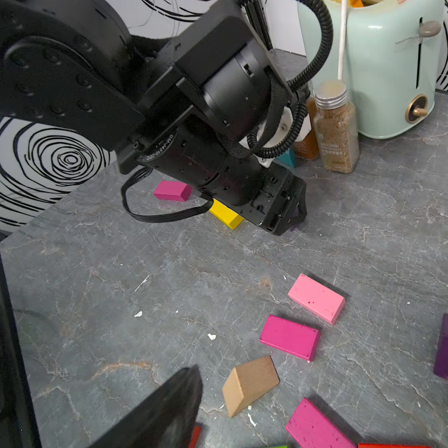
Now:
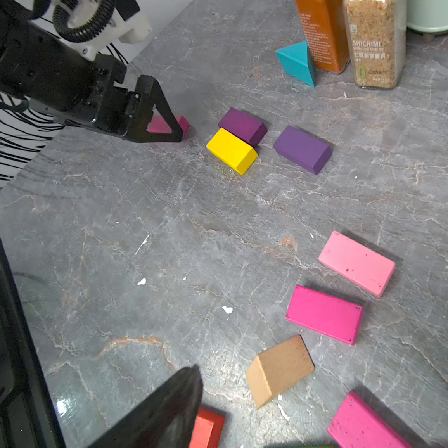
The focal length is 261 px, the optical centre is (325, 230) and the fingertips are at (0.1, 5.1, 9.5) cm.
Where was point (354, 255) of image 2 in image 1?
[314, 291]
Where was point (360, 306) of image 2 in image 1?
[318, 330]
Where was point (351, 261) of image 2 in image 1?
[312, 295]
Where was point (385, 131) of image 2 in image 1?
[343, 203]
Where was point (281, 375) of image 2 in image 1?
[252, 384]
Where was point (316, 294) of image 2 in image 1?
[285, 321]
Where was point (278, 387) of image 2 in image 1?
[249, 392]
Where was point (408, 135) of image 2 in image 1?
[359, 207]
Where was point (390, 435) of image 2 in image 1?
[334, 429]
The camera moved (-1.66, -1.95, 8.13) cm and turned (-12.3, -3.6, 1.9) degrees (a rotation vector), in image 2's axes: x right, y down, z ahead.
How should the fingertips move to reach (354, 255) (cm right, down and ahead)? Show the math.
Same point in image 1: (314, 291)
Lens distortion: small
Without the rotation = (314, 291) rotated by (12.3, 3.6, -1.9) degrees = (332, 234)
Shift in x = 332 − 354 = -22 px
Pixels from centre = 332 − 325 = 7 px
Depth = (focal length × move right − pixels from centre × move ahead) ÷ shift = (261 × (-1.66) − 7 × 8.13) ÷ (-22) = (-433.26 − 56.91) ÷ (-22) = -490.17 ÷ (-22) = 22.3 cm
Right of the camera = (x − centre x) × depth ÷ focal length = (354 − 325) × 22.3 ÷ 261 = 2.5 cm
Down from the camera = (y − centre y) × depth ÷ focal length = (255 − 230) × 22.3 ÷ 261 = 2.1 cm
Offset = (right, down, depth) − fingertips = (2.5, 2.1, 22.3) − (0.1, 5.1, 9.5) = (2.4, -3.0, 12.8) cm
Would closing now pinch that exact spot? no
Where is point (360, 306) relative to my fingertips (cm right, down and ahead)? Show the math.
Same point in image 1: (318, 330)
Lens distortion: small, but non-square pixels can throw off triangulation
Depth ≈ 20.8 cm
Right of the camera ≈ 2.9 cm
Down from the camera ≈ 5.6 cm
Offset = (right, down, depth) − fingertips = (2.9, 5.6, 20.8) − (0.1, 5.1, 9.5) = (2.8, 0.5, 11.3) cm
Would closing now pinch that exact spot? no
